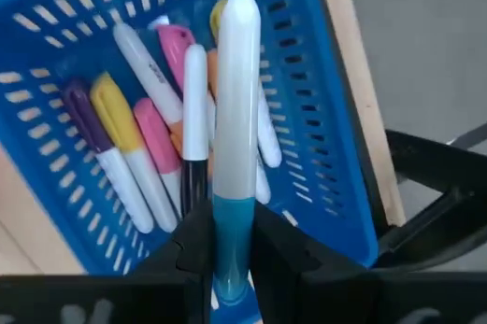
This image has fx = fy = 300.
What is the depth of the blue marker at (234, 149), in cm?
7.9
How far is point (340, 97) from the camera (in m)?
0.115
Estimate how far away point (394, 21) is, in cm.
106.3
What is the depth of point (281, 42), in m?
0.124
